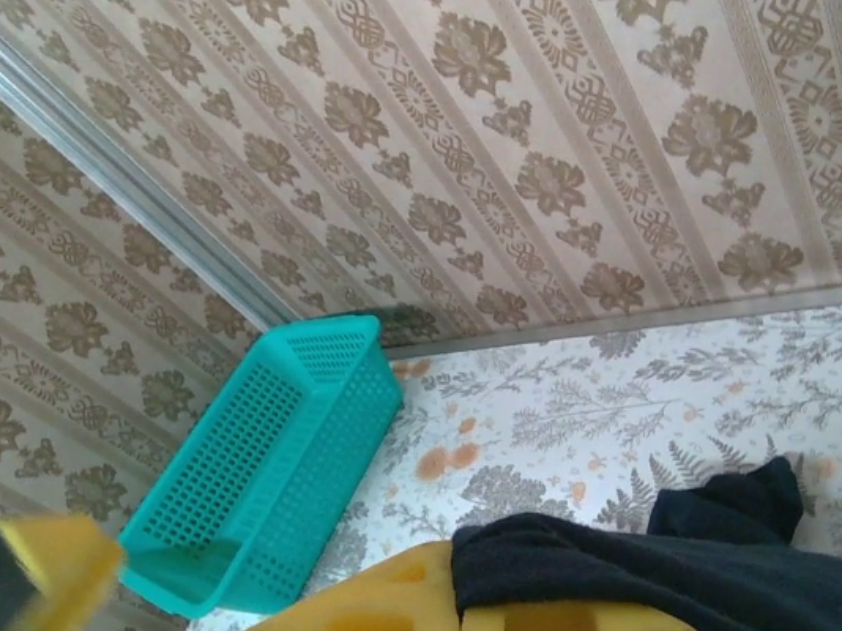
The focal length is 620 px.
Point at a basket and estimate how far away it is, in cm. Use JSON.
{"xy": [230, 530], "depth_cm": 77.6}
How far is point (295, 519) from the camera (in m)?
0.609
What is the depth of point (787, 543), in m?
0.380
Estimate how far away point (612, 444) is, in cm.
53.0
